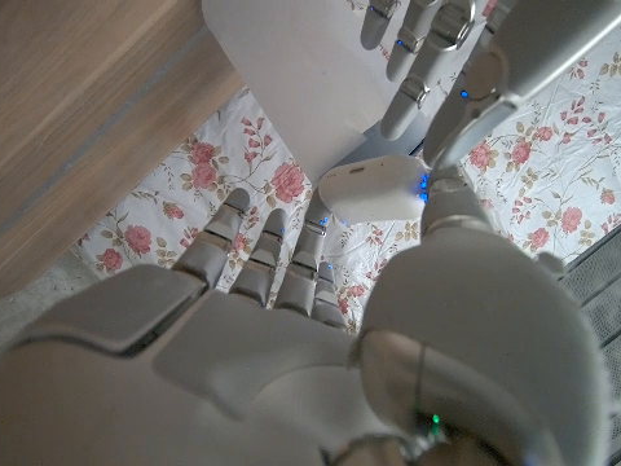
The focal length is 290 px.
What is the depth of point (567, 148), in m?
0.717
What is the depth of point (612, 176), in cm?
73.9
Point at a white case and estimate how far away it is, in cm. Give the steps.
Pixel: (375, 194)
Endpoints: (371, 159), (376, 221)
Size in pixels = √((376 - 371)² + (221 - 159)²) = 62 px
Real size ≈ 2.9 cm
Distance from the camera = focal length × real size / size in pixels = 290 × 2.9 / 62 = 13.6 cm
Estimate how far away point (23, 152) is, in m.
0.311
